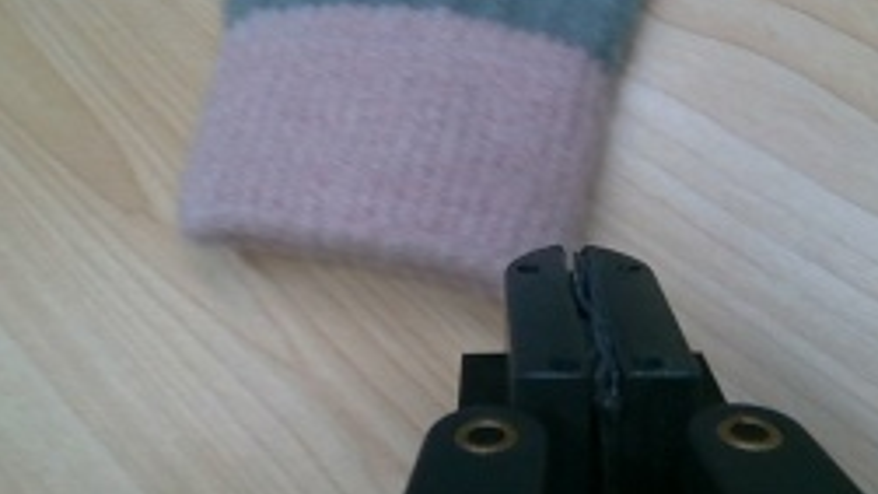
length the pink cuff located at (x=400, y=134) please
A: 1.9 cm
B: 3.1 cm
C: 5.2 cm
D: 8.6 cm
D
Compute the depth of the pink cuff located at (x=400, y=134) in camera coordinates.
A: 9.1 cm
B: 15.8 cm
B
